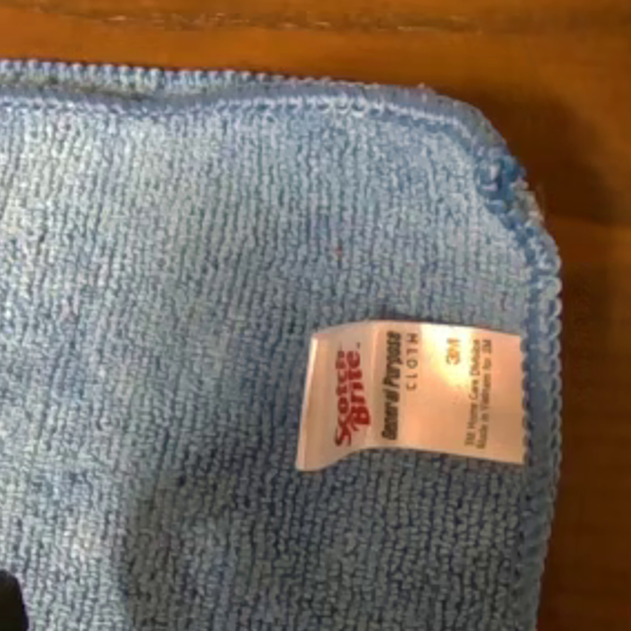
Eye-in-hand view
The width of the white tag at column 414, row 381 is 0.019 m.
